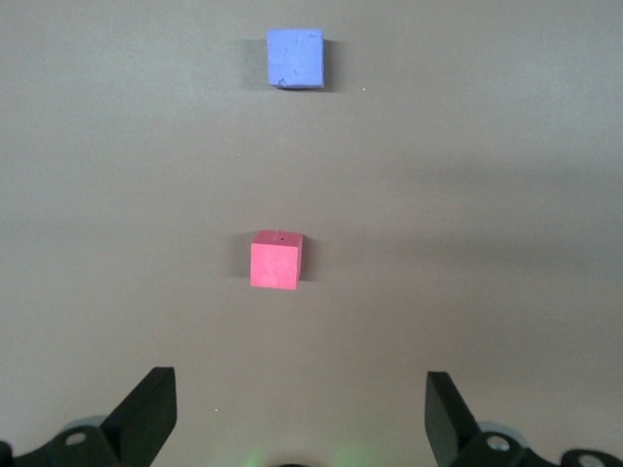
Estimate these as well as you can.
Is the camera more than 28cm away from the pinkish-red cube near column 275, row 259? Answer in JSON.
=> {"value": true}
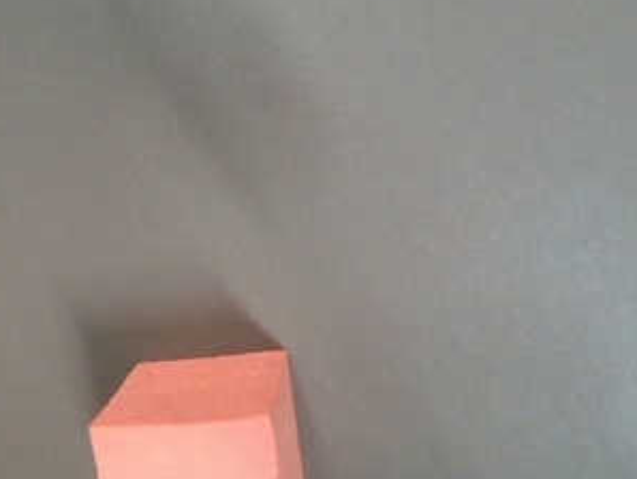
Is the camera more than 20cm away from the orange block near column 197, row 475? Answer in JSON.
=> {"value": true}
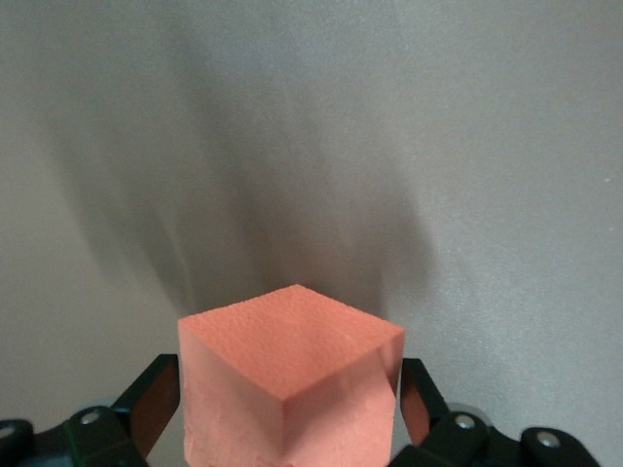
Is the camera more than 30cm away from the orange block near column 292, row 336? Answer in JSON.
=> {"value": false}
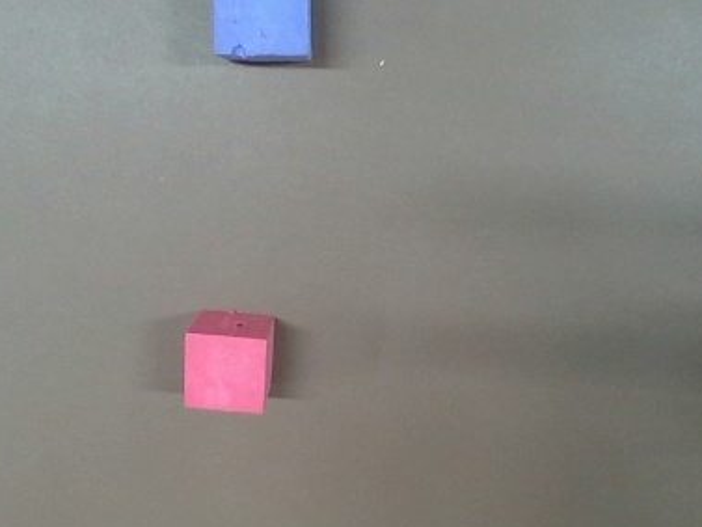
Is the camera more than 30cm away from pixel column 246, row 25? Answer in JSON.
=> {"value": true}
